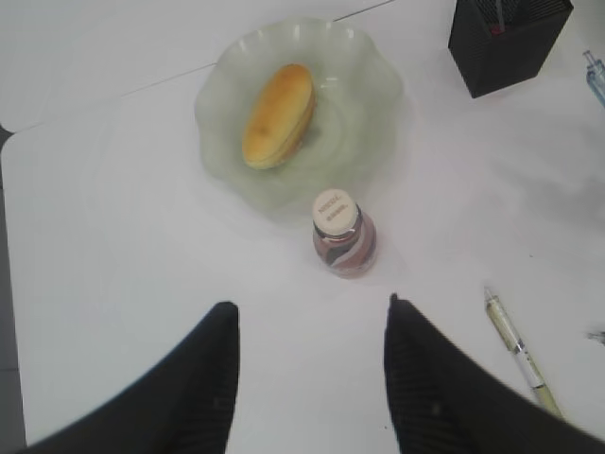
1. how big is the bread at (282, 111) lengthwise
Report lengths in inches. Round it.
5
2. Quick one: is the plate at (347, 144) under 20 in wide? Yes or no?
Yes.
3. Does a 1 in opening suffice to grasp the bread at (282, 111) across its width? Yes or no?
No.
4. Please tell me the depth of the bread at (282, 111) as seen from the camera. Report lengths in inches. Round it.
18
5. Depth of the plate at (347, 144) from the viewer? Report lengths in inches. Round it.
20
